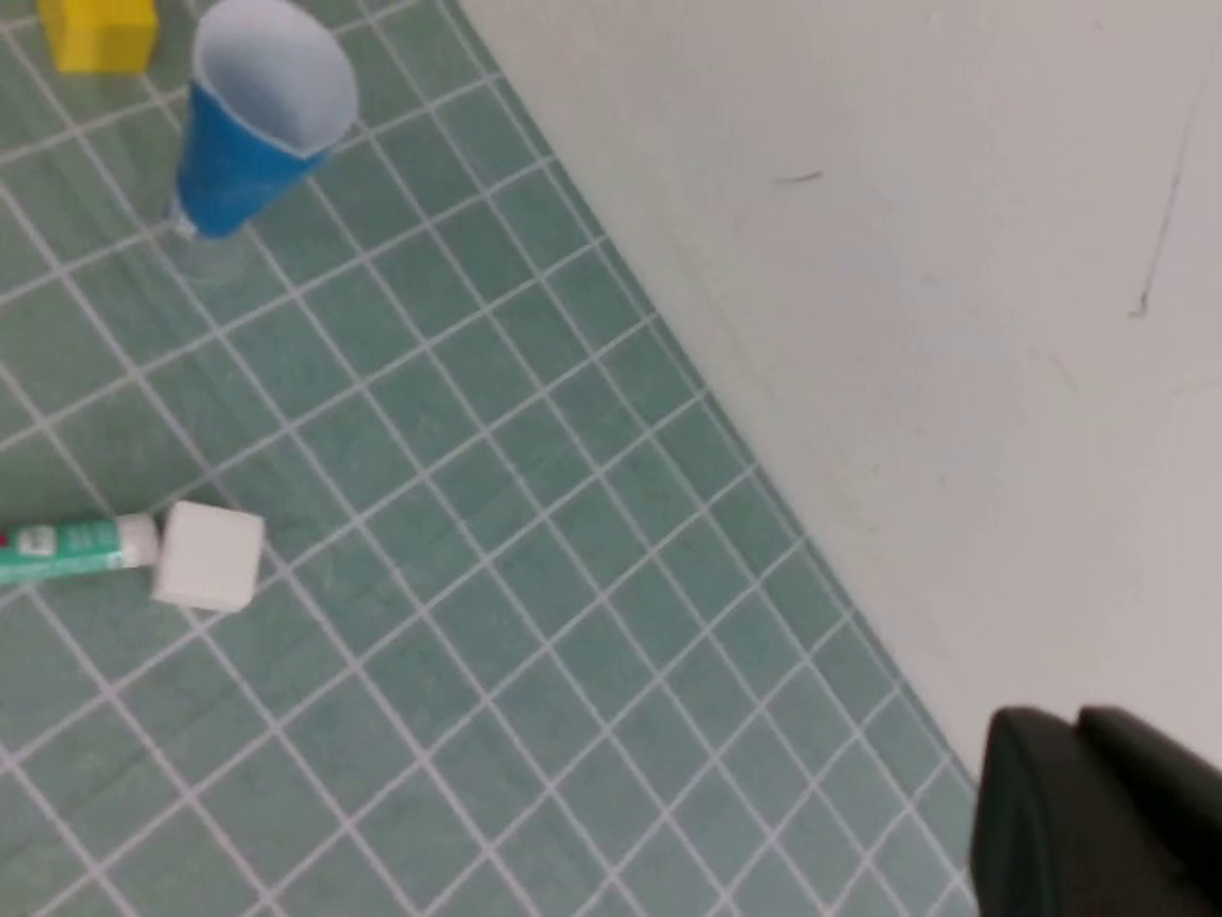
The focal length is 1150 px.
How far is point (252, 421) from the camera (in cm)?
49.5
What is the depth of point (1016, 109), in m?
0.45
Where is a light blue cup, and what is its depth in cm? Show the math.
Pixel: (273, 81)
Edge pixels: (192, 112), (344, 132)
Size in the image = sqrt((344 - 192)^2 + (132 - 112)^2) = 153 px
Actual size ≈ 5.0 cm
Distance = focal length * actual size / size in the image = 1150 * 5.0 / 153 = 37.6 cm
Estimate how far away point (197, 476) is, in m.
0.48
